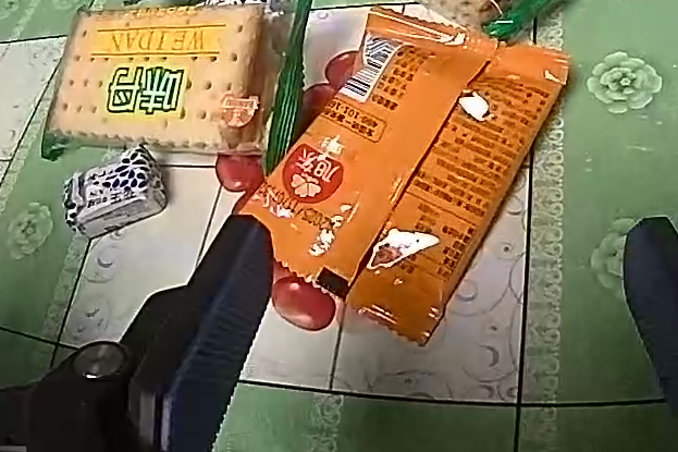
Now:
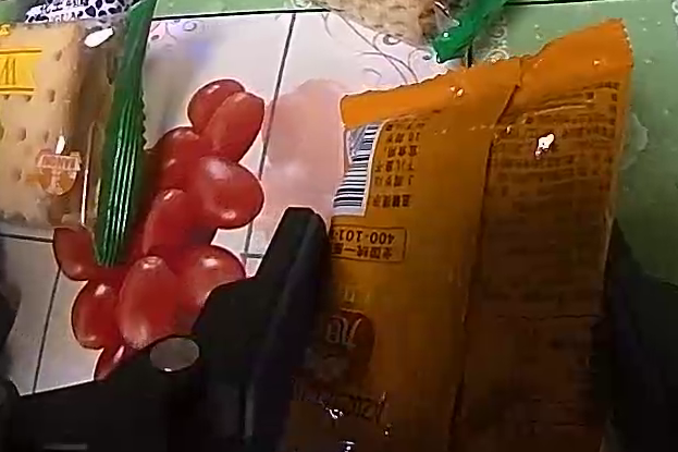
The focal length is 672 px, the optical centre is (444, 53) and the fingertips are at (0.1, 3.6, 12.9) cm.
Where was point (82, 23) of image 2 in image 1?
[255, 6]
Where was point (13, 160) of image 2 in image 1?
[199, 104]
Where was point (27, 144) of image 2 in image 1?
[212, 92]
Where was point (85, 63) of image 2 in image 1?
[261, 34]
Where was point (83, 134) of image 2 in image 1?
[258, 85]
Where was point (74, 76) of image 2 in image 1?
[252, 43]
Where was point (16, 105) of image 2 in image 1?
[203, 64]
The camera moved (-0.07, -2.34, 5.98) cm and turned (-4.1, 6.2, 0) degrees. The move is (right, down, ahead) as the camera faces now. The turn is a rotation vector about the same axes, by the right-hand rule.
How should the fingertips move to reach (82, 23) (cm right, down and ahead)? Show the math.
Match in image 1: (255, 6)
Lens distortion: too large to triangulate
Depth: about 13.8 cm
Right of the camera: about -8.3 cm
Down from the camera: about -0.7 cm
Offset = (right, down, depth) - fingertips = (-8.3, -0.7, 13.8) - (0.1, 3.6, 12.9) = (-8.4, -4.3, 0.9) cm
Between the fingers? no
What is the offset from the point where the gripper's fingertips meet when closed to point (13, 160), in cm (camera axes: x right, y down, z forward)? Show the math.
Match in image 1: (199, 104)
Lens distortion: too large to triangulate
Depth: about 12.8 cm
Right of the camera: about -9.8 cm
Down from the camera: about 2.4 cm
Offset = (right, down, depth) - fingertips = (-9.8, 2.4, 12.8) - (0.1, 3.6, 12.9) = (-9.9, -1.2, -0.1) cm
Between the fingers? no
